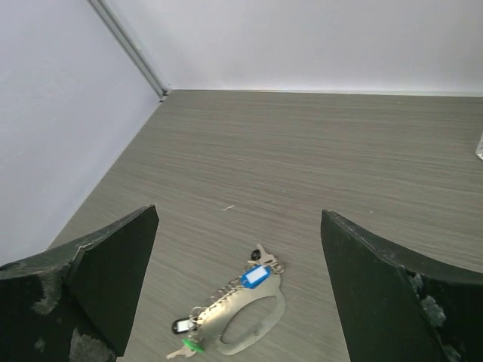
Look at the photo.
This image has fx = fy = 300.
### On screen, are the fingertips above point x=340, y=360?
yes

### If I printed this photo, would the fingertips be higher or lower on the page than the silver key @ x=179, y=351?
higher

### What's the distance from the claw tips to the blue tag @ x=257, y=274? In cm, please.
around 33.4 centimeters

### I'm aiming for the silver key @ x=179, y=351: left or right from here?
left

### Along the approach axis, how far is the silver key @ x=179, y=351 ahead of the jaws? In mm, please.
around 5 millimeters

